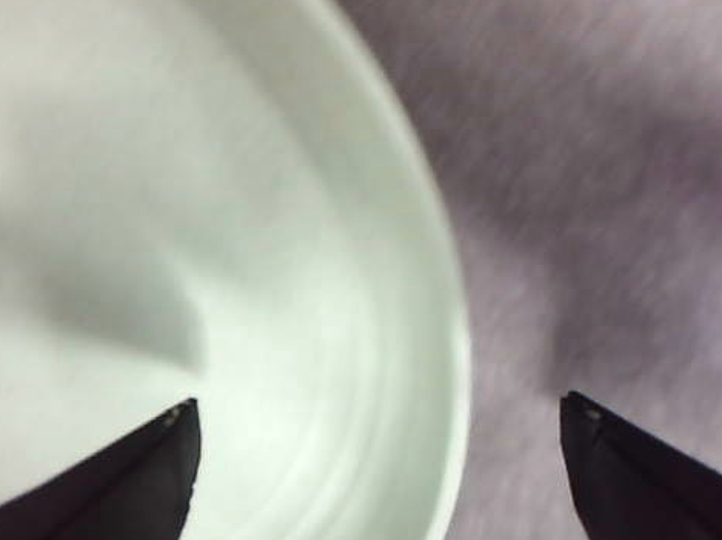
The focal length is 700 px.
The plate near (x=111, y=216), left of the hand or right of it?
(A) left (B) right
-> (A)
how much further does the gripper need to advance to be level with the plate near (x=111, y=216)
(A) 0.014 m (B) 0.028 m
-> (B)
Find the gripper-frame vertical offset from the pointing axis to the plate near (x=111, y=216).
(A) up 0.032 m (B) down 0.032 m
-> (A)
